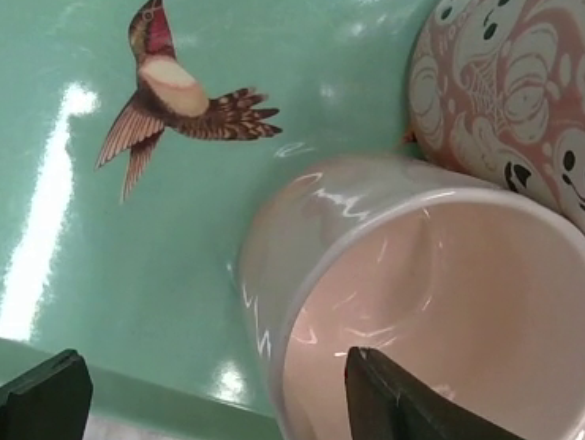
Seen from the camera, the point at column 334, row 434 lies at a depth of 17 cm.
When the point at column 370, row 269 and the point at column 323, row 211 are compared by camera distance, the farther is the point at column 370, row 269.
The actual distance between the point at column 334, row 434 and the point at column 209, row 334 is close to 8 cm.
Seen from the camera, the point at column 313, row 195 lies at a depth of 18 cm.
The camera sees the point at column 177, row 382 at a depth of 23 cm.
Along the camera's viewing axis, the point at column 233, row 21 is 21 cm out.
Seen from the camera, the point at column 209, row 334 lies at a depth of 23 cm.
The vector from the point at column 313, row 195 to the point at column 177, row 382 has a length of 10 cm.
